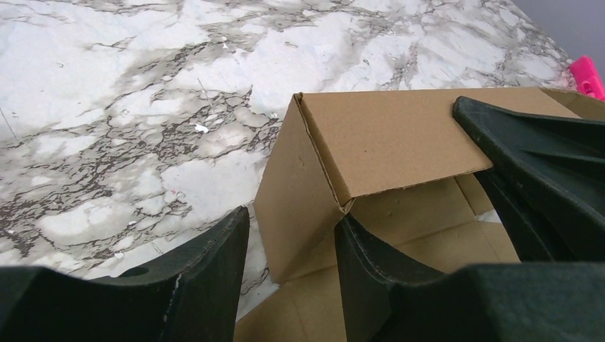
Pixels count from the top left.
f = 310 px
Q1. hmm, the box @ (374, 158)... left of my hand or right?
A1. Right.

